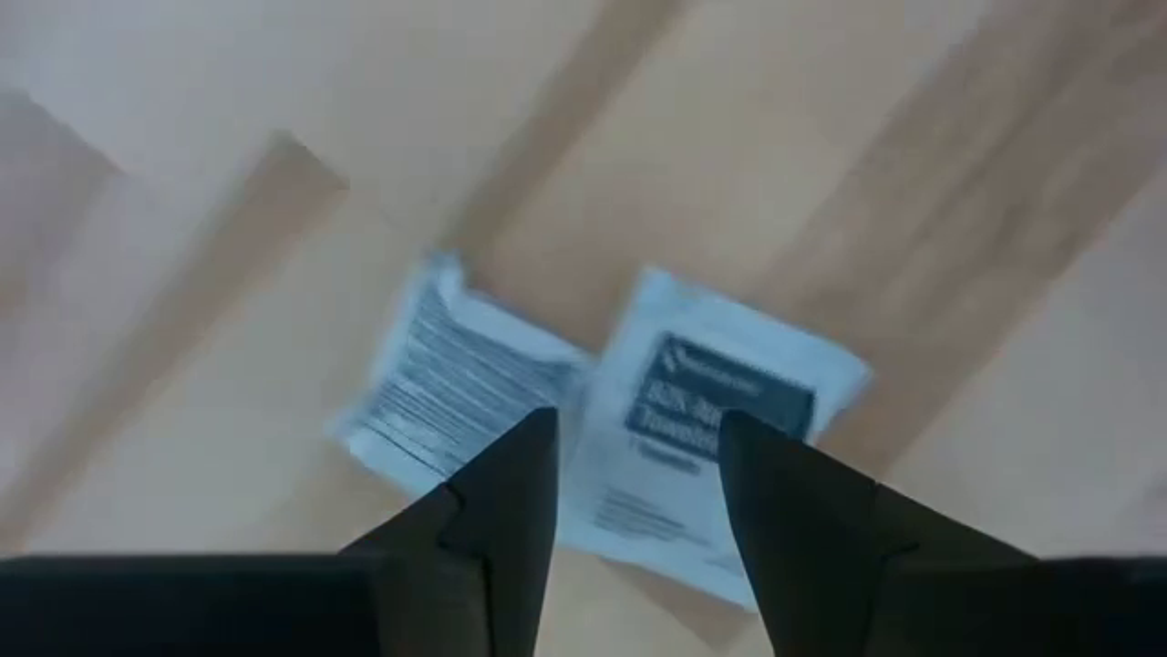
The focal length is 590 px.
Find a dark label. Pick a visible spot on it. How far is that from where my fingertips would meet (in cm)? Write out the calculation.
Where the fingertips would meet: pixel (645, 432), depth ≈ 10.9 cm
Dark label: pixel (699, 384), depth ≈ 11.5 cm
Forward = object depth − fingertip depth = 11.5 − 10.9 = 0.6 cm
Right of the fingertips ≈ 1.1 cm
Down from the fingertips ≈ -0.8 cm
Straight-line distance = √(forward² + right² + down²) = √(0.6² + 1.1² + (-0.8)²) = 1.5 cm
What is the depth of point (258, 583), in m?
0.04
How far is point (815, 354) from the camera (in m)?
0.12
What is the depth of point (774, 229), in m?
0.11
